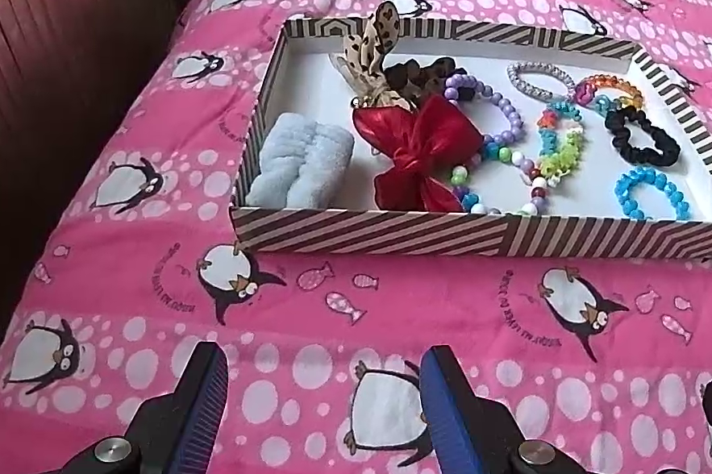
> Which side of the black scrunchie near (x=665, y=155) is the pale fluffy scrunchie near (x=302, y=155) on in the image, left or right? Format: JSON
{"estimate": "left"}
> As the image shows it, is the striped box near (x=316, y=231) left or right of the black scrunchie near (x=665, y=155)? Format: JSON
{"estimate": "left"}
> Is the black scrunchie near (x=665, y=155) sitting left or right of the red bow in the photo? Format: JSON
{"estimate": "right"}
